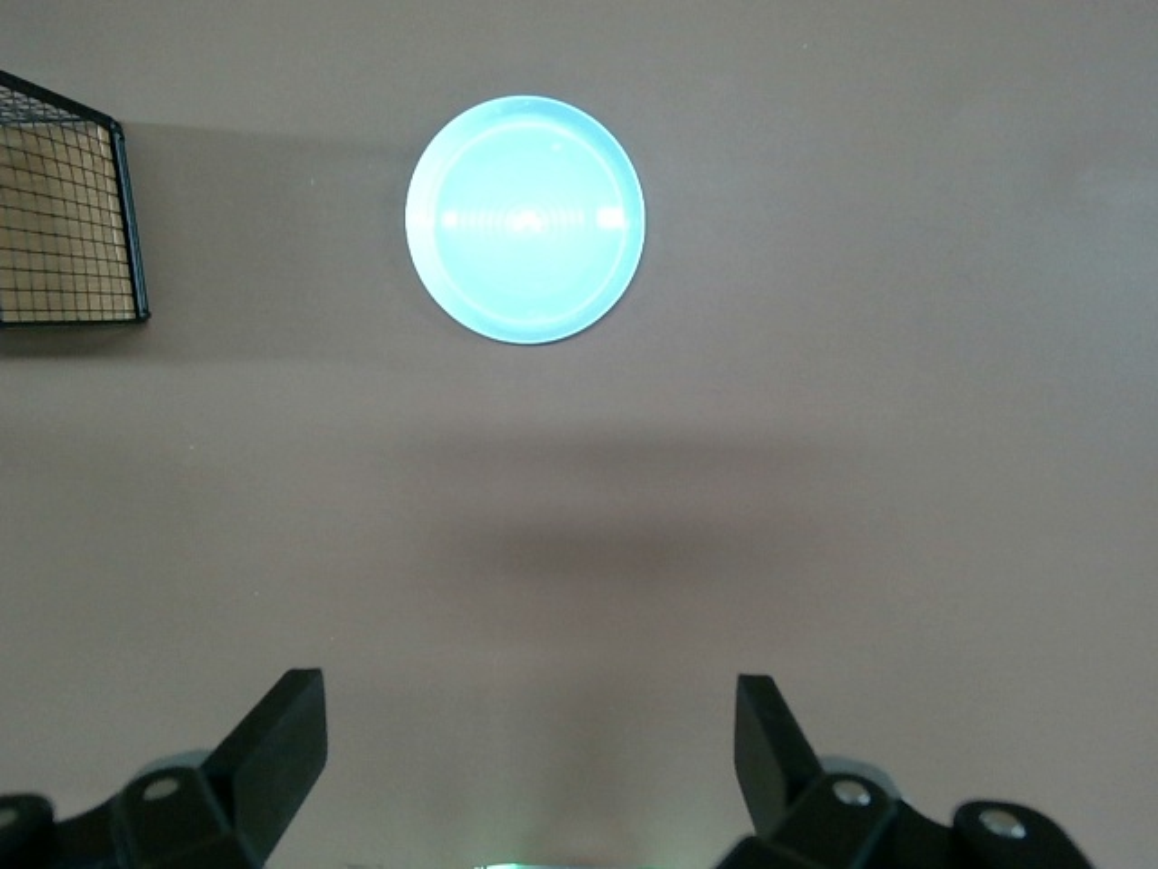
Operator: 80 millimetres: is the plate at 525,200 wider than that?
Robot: yes
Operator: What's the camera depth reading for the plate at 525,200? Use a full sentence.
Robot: The z-distance from the camera to the plate at 525,200 is 556 millimetres.
